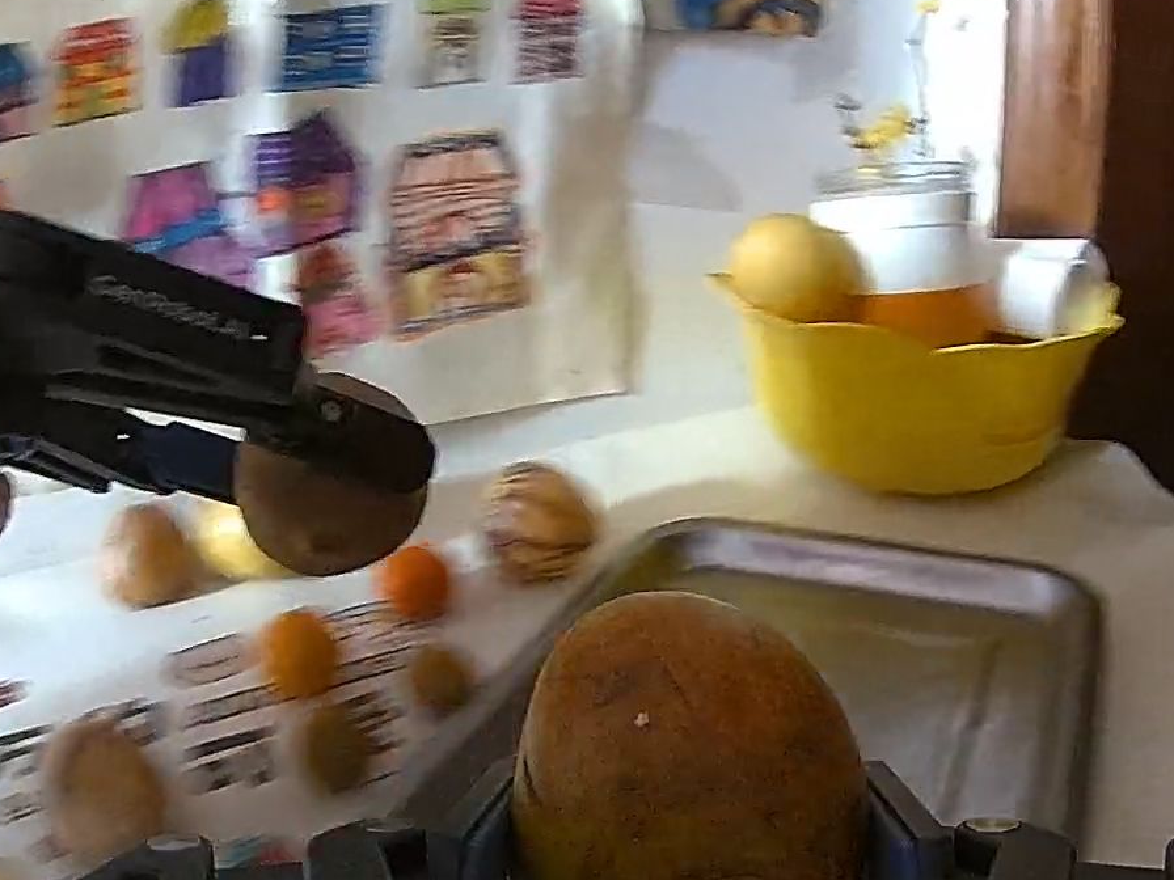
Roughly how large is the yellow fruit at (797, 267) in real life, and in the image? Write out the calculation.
Physical size: about 6.2 cm
Endpoints: (729, 267), (860, 267)
Apparent size = 860 - 729 = 131 px
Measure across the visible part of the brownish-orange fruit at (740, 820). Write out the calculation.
Physical size: about 4.2 cm
Endpoints: (512, 820), (864, 820)
Apparent size = 864 - 512 = 352 px
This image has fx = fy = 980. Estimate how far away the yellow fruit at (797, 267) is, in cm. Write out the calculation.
Depth = focal length * physical size / apparent size = 980 * 6.2 / 131 = 46.4 cm
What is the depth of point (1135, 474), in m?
0.514
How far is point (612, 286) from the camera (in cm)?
53.2
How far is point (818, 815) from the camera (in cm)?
10.9
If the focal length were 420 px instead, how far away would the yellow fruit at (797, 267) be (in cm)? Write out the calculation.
Depth = focal length * physical size / apparent size = 420 * 6.2 / 131 = 19.9 cm
